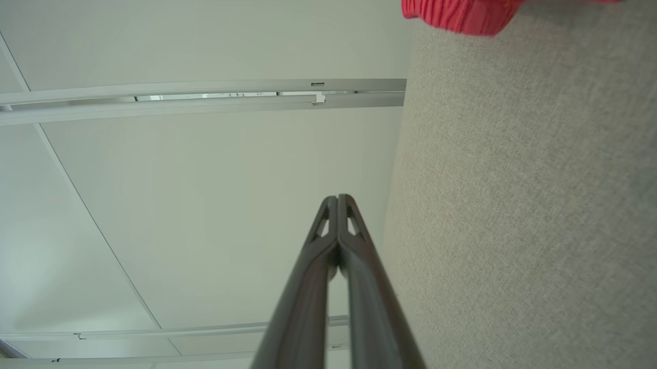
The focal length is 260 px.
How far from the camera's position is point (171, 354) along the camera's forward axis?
3.707ft

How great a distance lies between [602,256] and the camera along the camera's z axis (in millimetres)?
111

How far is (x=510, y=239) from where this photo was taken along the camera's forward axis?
0.16 m

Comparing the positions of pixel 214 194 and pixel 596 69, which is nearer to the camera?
pixel 596 69

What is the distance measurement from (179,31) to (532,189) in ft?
2.16

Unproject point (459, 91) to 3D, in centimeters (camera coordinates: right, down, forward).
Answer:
(11.3, -8.0, 21.8)

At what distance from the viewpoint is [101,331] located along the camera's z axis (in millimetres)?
1032

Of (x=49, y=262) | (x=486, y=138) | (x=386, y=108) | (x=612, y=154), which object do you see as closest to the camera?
(x=612, y=154)

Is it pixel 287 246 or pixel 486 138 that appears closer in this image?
pixel 486 138

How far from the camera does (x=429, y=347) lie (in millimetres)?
295

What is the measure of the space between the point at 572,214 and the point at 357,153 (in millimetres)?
557

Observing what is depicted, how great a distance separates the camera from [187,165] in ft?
2.20

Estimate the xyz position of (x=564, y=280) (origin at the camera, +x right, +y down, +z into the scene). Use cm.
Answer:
(12.4, 5.0, 12.9)

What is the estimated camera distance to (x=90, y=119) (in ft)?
1.97

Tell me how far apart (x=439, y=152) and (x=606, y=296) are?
16.8cm

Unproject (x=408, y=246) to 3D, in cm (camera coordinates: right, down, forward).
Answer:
(11.2, 8.8, 36.0)

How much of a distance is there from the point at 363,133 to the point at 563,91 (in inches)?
20.68

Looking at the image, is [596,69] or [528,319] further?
[528,319]

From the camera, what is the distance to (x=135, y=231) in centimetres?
77.8

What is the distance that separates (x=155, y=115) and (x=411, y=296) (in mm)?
667

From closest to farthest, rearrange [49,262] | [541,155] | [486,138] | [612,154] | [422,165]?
[612,154], [541,155], [486,138], [422,165], [49,262]

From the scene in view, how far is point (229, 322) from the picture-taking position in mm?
1021

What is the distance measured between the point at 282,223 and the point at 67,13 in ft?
2.26
